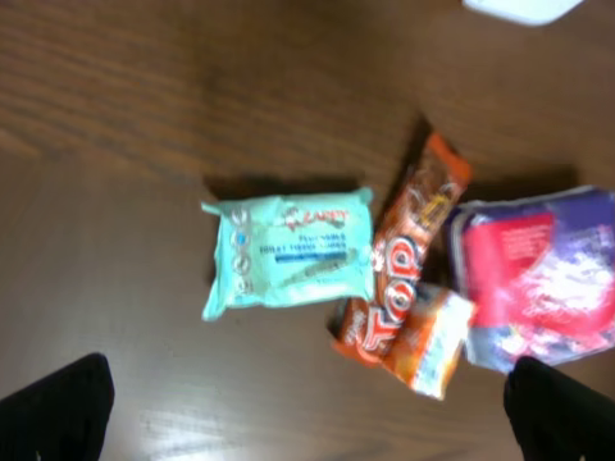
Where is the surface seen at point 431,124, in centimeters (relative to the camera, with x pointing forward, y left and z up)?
(33.4, -9.9, 8.5)

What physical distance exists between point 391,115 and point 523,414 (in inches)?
10.64

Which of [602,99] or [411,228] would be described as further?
[602,99]

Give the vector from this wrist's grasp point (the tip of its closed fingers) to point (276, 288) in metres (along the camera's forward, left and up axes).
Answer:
(0.184, 0.020, -0.005)

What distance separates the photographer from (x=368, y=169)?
322 millimetres

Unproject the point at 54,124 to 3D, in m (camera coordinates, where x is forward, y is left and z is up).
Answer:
(0.266, 0.163, 0.068)

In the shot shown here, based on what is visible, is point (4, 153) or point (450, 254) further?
point (450, 254)

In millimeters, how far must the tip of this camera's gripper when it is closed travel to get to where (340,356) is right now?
240

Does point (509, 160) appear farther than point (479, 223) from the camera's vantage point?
Yes

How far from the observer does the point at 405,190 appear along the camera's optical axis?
30.7 centimetres

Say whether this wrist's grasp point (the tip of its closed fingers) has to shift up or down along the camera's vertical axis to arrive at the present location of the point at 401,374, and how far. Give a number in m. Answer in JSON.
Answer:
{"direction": "down", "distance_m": 0.069}

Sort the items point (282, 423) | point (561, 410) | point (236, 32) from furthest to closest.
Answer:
point (282, 423) → point (236, 32) → point (561, 410)

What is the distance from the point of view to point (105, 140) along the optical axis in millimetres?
274

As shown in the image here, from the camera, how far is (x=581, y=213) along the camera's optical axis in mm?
302

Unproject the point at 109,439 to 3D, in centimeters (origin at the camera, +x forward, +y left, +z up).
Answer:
(28.4, 13.7, -14.4)

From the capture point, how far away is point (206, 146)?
0.955 feet

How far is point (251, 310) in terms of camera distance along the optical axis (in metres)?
0.305

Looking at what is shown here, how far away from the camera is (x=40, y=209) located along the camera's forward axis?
0.266m

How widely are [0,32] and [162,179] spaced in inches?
5.12

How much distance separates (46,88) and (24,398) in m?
0.254

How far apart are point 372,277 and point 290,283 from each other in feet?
0.205

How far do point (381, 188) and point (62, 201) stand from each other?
225 millimetres

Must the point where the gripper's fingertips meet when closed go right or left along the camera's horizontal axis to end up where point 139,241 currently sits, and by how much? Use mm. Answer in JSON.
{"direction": "left", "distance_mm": 114}

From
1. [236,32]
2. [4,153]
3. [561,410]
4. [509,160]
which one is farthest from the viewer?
[509,160]

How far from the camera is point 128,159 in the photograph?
27.9 centimetres

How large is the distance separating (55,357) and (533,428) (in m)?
0.287

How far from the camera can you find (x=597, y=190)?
0.320 meters
